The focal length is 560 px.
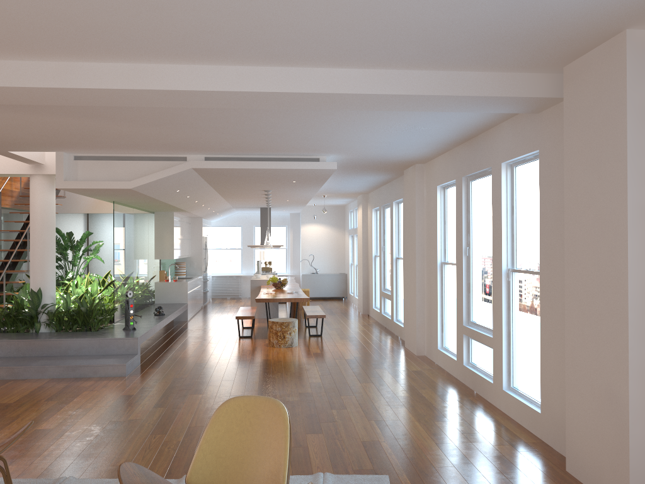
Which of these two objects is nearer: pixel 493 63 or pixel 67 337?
pixel 493 63

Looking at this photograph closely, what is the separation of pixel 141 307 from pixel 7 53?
24.3ft

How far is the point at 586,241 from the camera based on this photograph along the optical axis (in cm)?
361

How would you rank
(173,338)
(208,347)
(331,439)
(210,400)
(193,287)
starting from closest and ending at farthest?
(331,439)
(210,400)
(208,347)
(173,338)
(193,287)

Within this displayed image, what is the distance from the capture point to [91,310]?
785 cm

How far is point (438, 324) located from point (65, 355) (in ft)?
15.9

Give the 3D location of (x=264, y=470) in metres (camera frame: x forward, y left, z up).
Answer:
(2.85, 0.29, -1.17)

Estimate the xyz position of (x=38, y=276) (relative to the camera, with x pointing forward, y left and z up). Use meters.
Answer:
(7.81, 3.97, -0.48)

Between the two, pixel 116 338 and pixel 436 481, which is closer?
pixel 436 481

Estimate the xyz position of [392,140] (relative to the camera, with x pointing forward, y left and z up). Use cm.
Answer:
(608, -76, 111)

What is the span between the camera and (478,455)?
4.16m

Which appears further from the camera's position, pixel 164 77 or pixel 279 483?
pixel 164 77

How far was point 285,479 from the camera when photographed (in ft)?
9.03

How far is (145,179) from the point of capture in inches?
269

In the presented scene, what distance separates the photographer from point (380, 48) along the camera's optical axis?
138 inches

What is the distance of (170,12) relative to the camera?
9.66ft

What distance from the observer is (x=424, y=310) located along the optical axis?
790cm

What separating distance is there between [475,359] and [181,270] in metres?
8.77

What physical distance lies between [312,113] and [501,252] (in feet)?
7.19

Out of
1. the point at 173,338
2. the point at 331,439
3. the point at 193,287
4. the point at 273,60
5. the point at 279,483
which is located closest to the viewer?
the point at 279,483

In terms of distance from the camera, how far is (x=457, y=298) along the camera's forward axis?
6.51 metres

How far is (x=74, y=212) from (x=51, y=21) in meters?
9.74

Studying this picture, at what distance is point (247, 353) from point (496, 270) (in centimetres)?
412
